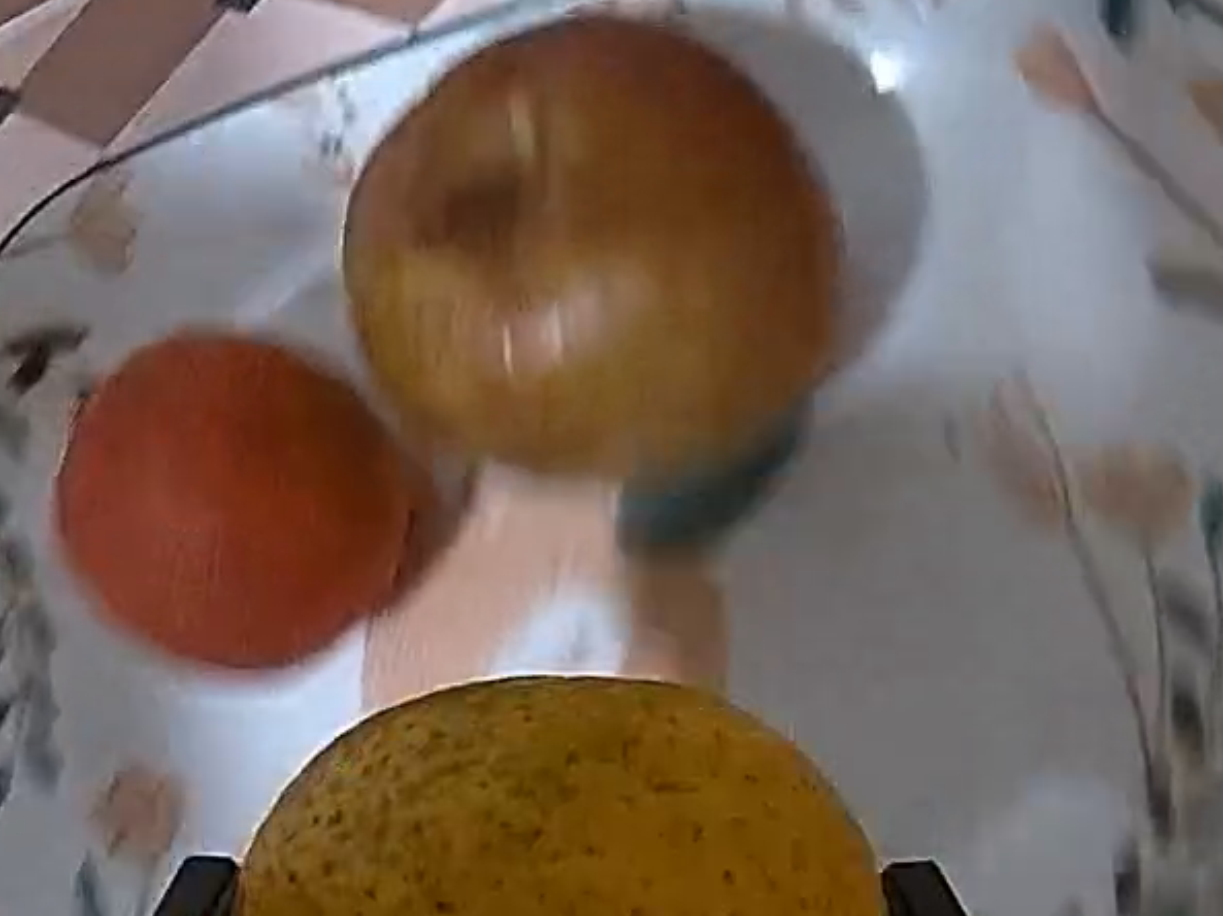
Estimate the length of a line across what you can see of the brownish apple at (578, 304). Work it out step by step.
True span ≈ 5.9 cm
Opposite edges: (495, 466), (712, 48)
Apparent span = √((712 - 495)² + (466 - 48)²) = 471 px
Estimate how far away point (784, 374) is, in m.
0.156
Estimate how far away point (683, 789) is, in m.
0.090
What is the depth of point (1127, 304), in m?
0.167
